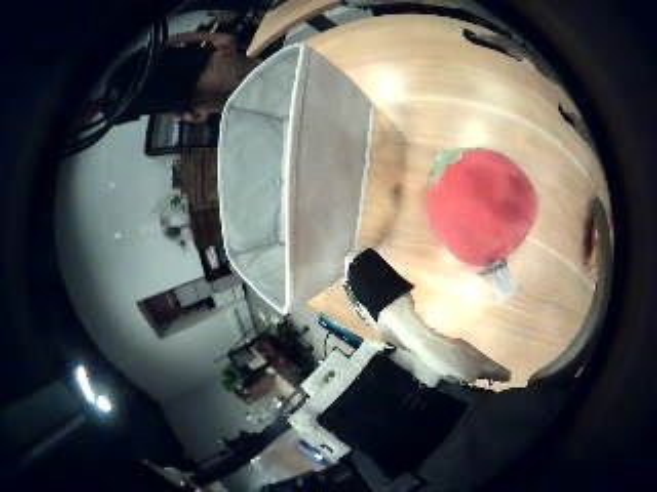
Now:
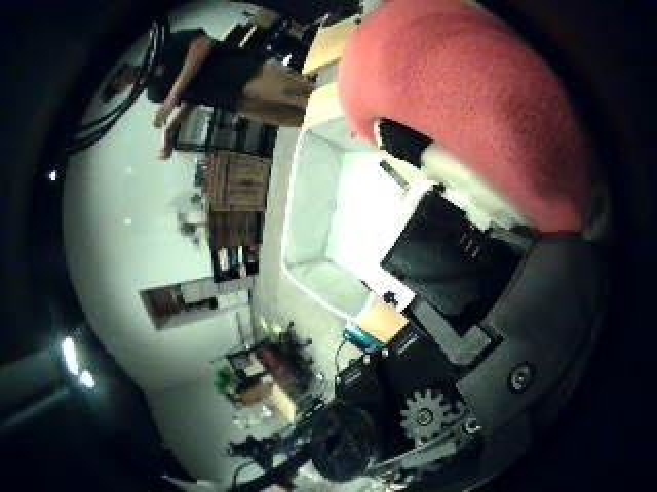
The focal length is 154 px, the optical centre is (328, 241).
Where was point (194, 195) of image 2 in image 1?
[173, 198]
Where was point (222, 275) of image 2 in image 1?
[213, 274]
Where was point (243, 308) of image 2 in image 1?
[239, 303]
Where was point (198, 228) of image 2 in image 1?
[182, 230]
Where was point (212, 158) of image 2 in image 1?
[187, 158]
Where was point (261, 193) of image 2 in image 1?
hidden
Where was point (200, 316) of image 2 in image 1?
[199, 318]
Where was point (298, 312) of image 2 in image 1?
hidden
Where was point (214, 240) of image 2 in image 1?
[200, 240]
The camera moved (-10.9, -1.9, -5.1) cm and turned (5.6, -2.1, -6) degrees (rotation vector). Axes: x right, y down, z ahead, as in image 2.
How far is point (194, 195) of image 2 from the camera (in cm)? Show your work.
Match in image 1: (173, 198)
Lens distortion: too large to triangulate
Depth by eye ≈ 158.4 cm
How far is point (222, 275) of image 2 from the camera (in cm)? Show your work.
Match in image 1: (213, 274)
Lens distortion: too large to triangulate
Depth by eye ≈ 224.3 cm
